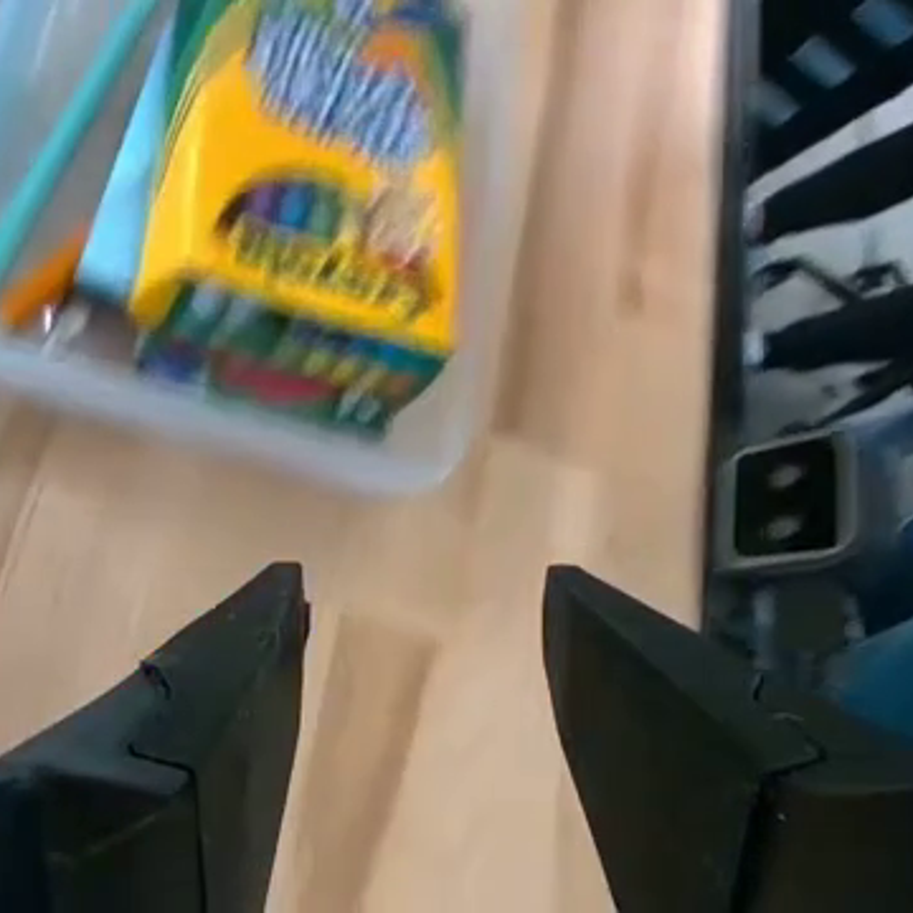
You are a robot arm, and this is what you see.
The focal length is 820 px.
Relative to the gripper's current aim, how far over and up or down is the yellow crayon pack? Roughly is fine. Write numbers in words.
Left by twenty-five millimetres, up by thirty-three millimetres
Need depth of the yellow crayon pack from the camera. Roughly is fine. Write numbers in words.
One hundred eighty millimetres
